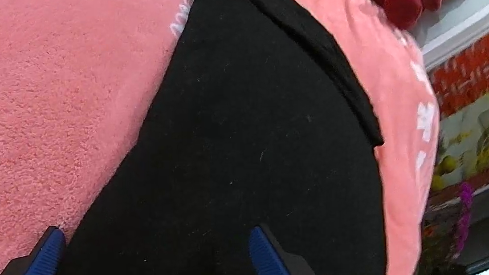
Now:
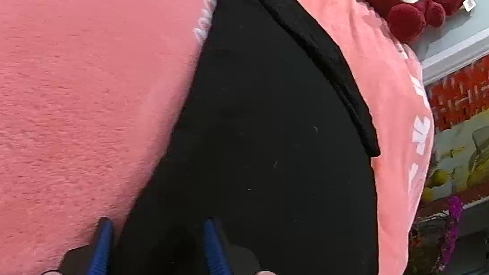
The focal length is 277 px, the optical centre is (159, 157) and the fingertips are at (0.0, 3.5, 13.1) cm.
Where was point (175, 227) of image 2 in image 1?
[141, 226]
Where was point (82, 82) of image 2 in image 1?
[51, 83]
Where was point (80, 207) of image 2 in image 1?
[48, 206]
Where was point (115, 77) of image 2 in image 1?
[84, 76]
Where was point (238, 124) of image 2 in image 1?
[216, 115]
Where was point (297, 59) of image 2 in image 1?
[285, 48]
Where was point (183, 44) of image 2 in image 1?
[157, 39]
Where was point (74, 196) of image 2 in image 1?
[42, 195]
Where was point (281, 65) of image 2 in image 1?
[266, 54]
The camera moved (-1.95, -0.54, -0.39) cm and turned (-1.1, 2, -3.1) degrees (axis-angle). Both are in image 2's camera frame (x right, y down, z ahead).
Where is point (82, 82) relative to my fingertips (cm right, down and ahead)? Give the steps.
Match in image 1: (51, 83)
Lens distortion: too large to triangulate
Depth by eye ≈ 13.7 cm
Right of the camera ≈ -4.0 cm
Down from the camera ≈ -4.0 cm
Offset = (right, down, depth) − fingertips = (-4.0, -4.0, 13.7) − (0.0, 3.5, 13.1) = (-4.0, -7.5, 0.6) cm
Between the fingers? no
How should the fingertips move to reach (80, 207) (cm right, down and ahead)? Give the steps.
Match in image 1: (48, 206)
Lens distortion: too large to triangulate
Depth by eye ≈ 12.0 cm
Right of the camera ≈ -3.6 cm
Down from the camera ≈ 2.2 cm
Offset = (right, down, depth) − fingertips = (-3.6, 2.2, 12.0) − (0.0, 3.5, 13.1) = (-3.6, -1.3, -1.1) cm
Between the fingers? maybe
